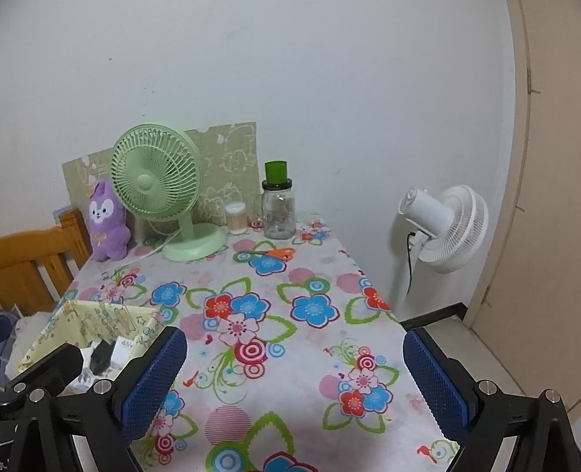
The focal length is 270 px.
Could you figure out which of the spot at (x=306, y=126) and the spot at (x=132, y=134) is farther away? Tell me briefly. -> The spot at (x=306, y=126) is more distant.
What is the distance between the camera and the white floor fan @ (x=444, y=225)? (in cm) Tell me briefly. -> About 69.2 cm.
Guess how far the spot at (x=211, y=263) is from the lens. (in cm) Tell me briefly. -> Depth: 58.2 cm.
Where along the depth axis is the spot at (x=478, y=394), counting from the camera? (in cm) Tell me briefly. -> The camera is 5.7 cm from the spot at (x=478, y=394).
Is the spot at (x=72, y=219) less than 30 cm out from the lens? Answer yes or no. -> no
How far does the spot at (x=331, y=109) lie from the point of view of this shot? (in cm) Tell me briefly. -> Approximately 68.3 cm.
